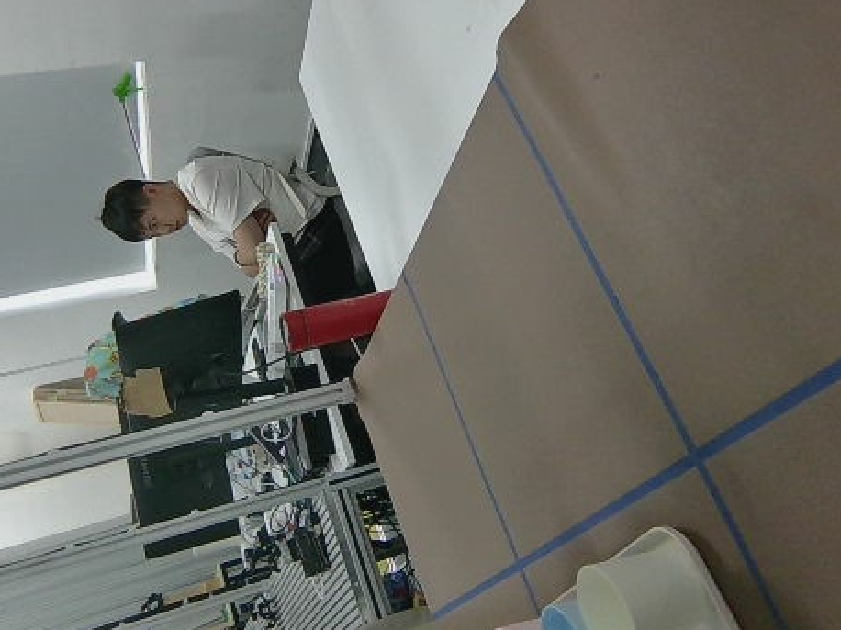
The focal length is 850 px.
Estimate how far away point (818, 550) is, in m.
0.552
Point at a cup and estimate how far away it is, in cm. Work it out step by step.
Location: (643, 597)
Opposite edges: (585, 627), (697, 571)
Span in pixels = √((697 - 585)² + (627 - 571)²) = 125 px
Physical span ≈ 10.1 cm
Distance = focal length · physical span / span in pixels = 850 · 10.1 / 125 = 68.7 cm
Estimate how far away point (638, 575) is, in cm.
64.2
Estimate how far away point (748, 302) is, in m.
0.571
